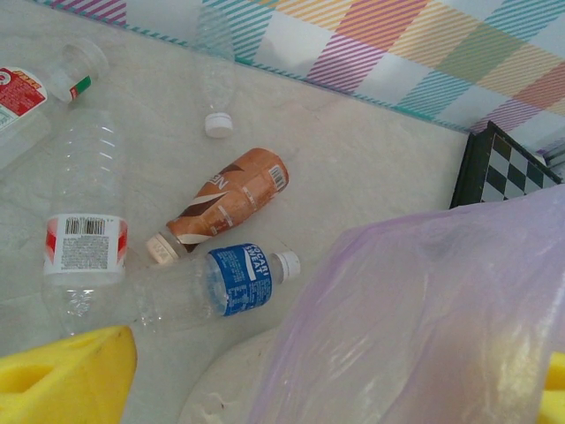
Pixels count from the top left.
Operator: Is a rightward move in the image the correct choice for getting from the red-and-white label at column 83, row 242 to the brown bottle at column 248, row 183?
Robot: yes
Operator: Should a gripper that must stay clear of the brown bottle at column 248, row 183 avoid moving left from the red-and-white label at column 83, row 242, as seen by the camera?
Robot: no
